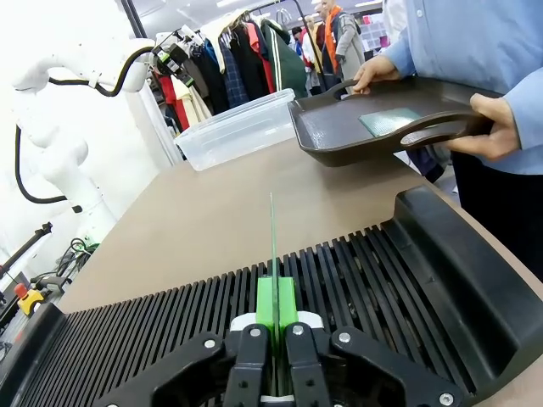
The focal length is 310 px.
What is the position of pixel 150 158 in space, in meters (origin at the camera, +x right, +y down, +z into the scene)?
(-0.807, -0.345, 1.907)

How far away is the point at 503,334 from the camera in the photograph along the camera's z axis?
0.112 metres

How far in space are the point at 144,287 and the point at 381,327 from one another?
291 millimetres

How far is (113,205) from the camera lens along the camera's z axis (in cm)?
200.4

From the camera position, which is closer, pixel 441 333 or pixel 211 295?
pixel 441 333

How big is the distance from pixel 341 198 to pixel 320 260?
5.80 inches

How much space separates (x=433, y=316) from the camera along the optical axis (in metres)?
0.166

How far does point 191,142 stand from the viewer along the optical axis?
72.0 centimetres

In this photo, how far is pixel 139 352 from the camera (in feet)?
0.734

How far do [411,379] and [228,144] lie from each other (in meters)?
0.704

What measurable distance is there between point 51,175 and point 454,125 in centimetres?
99.4

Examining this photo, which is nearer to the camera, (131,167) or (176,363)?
(176,363)

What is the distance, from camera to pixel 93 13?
4.746ft

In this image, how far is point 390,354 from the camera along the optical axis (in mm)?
87

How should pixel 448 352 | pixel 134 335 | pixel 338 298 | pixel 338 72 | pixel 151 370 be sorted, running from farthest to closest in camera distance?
pixel 338 72
pixel 134 335
pixel 338 298
pixel 448 352
pixel 151 370

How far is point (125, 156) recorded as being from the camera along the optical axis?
1.883 meters

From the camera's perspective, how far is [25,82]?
0.663 meters

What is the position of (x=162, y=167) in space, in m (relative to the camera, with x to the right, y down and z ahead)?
(-0.759, -0.301, 2.016)

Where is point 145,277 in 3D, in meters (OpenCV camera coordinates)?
(-0.169, 0.089, 0.379)

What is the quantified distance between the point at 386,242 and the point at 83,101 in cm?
213.5

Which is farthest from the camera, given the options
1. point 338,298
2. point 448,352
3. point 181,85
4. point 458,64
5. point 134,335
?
point 181,85

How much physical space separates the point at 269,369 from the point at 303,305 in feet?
0.440

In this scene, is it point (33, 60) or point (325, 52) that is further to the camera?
point (325, 52)
